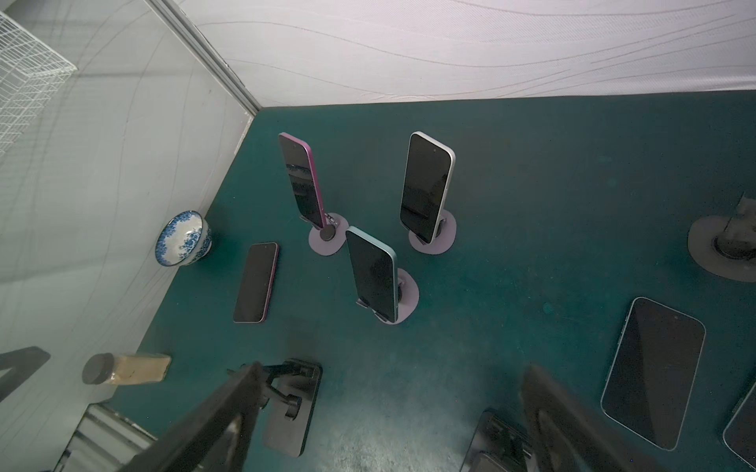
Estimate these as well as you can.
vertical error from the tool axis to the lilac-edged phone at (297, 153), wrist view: up 1 centimeter
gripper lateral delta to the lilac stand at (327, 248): left 12 centimeters
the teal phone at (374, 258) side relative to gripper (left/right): left
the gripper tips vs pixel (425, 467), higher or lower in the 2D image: higher
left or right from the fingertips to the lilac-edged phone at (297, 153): left
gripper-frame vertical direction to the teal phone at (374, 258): down
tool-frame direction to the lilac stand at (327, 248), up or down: down
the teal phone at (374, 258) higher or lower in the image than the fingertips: higher
